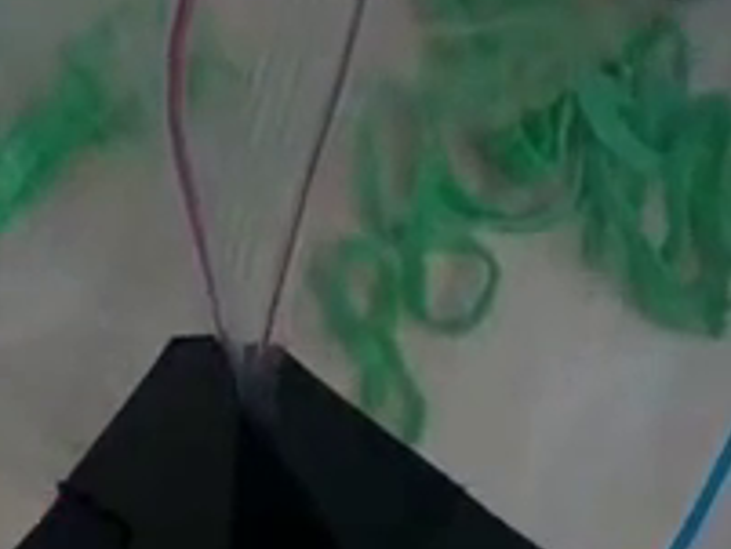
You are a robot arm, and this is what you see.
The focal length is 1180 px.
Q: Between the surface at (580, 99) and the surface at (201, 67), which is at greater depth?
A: the surface at (580, 99)
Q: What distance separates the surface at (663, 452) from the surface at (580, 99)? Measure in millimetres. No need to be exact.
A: 104 mm
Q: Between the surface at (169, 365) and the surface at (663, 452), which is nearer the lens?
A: the surface at (169, 365)
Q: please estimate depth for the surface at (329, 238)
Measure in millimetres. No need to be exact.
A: 277 mm
